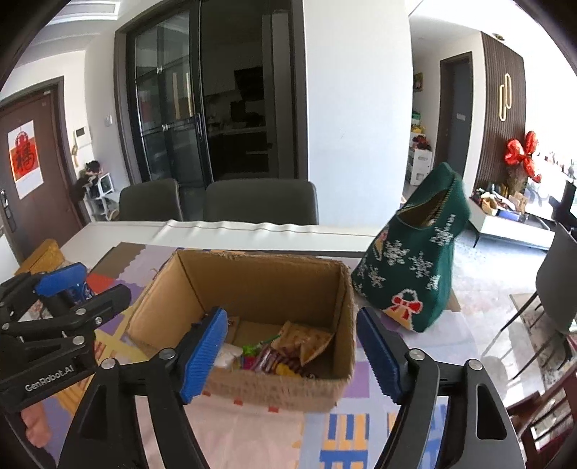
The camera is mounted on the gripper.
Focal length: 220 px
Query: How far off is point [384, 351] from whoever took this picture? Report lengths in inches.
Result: 3.1
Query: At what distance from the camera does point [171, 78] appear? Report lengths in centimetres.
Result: 108.7
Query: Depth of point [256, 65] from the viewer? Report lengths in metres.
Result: 2.498
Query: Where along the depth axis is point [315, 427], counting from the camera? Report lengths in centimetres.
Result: 21.8
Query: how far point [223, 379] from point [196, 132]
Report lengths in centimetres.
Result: 158.9
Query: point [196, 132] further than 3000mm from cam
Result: No
